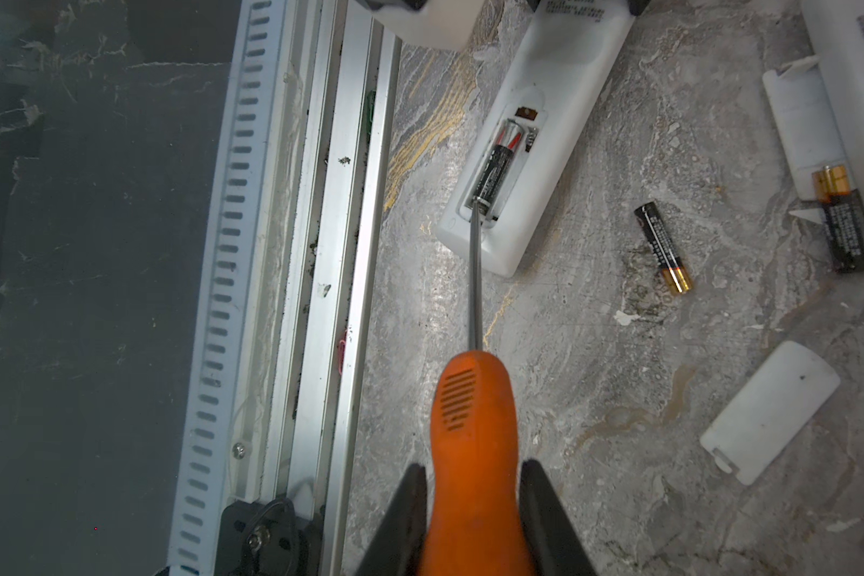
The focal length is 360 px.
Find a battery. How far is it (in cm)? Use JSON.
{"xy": [673, 272], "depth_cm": 17.0}
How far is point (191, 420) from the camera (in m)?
0.251
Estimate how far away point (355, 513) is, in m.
0.216
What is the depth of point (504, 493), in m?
0.075
